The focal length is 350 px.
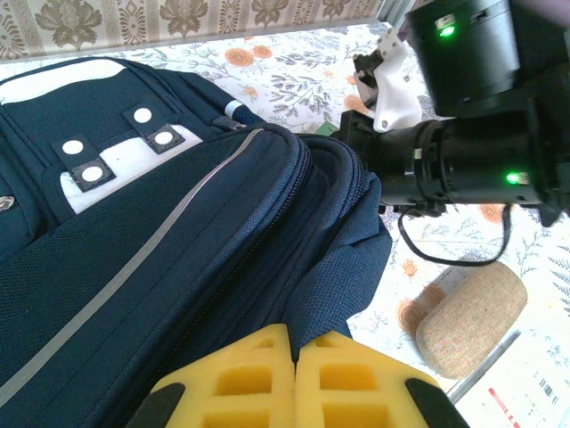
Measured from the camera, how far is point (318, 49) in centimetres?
54.9

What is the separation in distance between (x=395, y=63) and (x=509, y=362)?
0.319 meters

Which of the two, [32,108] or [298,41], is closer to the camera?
[32,108]

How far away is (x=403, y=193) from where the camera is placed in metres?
0.240

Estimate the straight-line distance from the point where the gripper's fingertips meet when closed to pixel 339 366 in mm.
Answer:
24

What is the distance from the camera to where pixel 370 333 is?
33.7 centimetres

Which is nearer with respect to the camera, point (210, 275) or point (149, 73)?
point (210, 275)

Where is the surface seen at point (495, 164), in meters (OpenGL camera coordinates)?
(0.112, 0.027, -0.185)

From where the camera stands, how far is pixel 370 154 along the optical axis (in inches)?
10.04

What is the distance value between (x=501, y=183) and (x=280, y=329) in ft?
0.530

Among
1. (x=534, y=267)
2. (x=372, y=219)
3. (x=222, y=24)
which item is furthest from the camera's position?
(x=222, y=24)

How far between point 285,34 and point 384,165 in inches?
15.70

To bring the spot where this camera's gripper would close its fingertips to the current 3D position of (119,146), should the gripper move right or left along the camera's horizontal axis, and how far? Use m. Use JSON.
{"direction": "left", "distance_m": 0.140}

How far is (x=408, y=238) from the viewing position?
15.98 inches

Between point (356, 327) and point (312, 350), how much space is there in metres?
0.281

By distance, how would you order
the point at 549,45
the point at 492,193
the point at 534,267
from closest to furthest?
the point at 549,45 < the point at 492,193 < the point at 534,267

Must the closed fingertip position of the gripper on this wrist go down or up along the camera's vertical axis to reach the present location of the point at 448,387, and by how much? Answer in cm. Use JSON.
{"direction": "down", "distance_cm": 13.2}

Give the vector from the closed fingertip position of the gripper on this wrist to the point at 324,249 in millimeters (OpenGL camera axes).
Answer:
(10, 23, -17)

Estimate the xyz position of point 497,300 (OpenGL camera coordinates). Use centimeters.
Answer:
(21.4, -8.7, -35.1)

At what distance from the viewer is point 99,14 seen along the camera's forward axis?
416mm

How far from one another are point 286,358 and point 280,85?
0.460 meters

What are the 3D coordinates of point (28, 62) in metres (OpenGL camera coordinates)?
(-0.292, 0.170, -0.385)

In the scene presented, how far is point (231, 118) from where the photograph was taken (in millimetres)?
328

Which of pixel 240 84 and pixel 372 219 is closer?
pixel 372 219

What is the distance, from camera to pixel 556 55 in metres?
0.153

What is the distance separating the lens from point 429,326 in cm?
32.6
